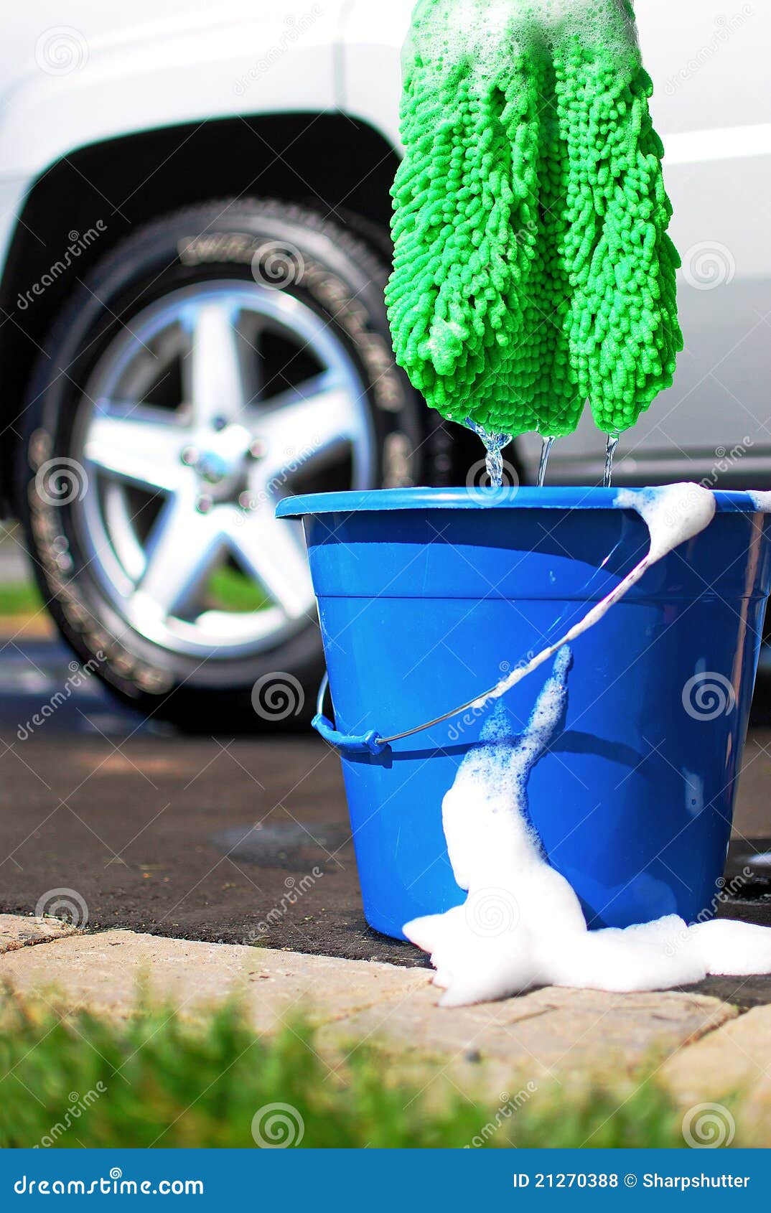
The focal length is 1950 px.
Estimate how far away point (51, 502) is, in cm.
271.7
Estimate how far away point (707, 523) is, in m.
1.844
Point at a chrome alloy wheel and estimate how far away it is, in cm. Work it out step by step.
Location: (215, 462)
Edges: (179, 652), (251, 284)
Size in the image = sqrt((251 - 179)**2 + (652 - 284)**2) = 375 px
Physical size ~ 50.6 cm
Distance from the camera = focal length * physical size / size in the image = 1950 * 50.6 / 375 = 263.1 cm
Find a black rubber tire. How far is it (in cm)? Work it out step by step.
Location: (54, 421)
Edges: (141, 708), (260, 203)
Size in the image = sqrt((260 - 141)**2 + (708 - 203)**2) = 519 px
Physical size ~ 70.2 cm
Distance from the camera = focal length * physical size / size in the image = 1950 * 70.2 / 519 = 263.8 cm
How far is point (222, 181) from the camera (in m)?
2.633
